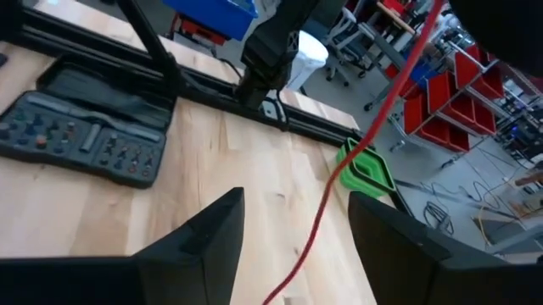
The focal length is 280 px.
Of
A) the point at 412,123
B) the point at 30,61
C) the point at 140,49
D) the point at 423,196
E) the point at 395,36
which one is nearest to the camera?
the point at 30,61

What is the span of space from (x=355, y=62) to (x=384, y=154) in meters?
1.480

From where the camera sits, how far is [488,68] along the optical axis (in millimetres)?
2391

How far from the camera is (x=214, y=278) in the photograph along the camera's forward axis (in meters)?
0.067

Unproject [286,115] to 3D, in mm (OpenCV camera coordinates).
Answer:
(28, -79, 566)

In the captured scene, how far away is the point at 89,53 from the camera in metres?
0.398

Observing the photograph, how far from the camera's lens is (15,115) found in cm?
28.1

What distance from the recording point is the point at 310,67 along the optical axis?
5.516ft

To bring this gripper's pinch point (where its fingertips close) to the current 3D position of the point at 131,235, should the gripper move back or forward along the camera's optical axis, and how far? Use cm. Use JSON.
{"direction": "forward", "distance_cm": 17.2}

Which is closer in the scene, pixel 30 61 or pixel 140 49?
pixel 30 61

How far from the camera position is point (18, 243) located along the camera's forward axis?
22.9cm

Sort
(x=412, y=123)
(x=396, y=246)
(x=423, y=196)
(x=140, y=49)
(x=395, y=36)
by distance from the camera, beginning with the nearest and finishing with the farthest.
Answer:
(x=396, y=246), (x=140, y=49), (x=423, y=196), (x=412, y=123), (x=395, y=36)

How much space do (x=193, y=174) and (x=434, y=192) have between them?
10.060ft

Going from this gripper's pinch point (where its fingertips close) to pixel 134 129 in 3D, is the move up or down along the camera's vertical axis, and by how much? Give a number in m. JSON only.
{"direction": "up", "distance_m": 0.050}

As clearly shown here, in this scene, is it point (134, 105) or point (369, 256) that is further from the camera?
point (134, 105)

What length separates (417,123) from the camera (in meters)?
2.841

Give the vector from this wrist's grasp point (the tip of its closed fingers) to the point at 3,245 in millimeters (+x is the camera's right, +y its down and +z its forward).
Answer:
(-231, 57, 115)

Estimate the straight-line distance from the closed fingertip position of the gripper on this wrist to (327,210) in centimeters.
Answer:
38.7

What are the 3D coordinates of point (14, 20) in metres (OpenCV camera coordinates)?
(-0.327, -0.169, 0.347)

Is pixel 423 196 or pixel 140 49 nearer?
pixel 140 49

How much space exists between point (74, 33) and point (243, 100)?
276 mm

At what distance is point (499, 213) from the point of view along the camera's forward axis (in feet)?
11.460

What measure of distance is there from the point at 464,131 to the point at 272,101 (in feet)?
11.319

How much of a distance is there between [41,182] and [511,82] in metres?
3.864

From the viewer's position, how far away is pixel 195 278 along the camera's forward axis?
5.5 cm

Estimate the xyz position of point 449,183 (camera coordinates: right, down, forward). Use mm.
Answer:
(2103, 352, 3254)

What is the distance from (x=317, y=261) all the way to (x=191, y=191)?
0.201 meters
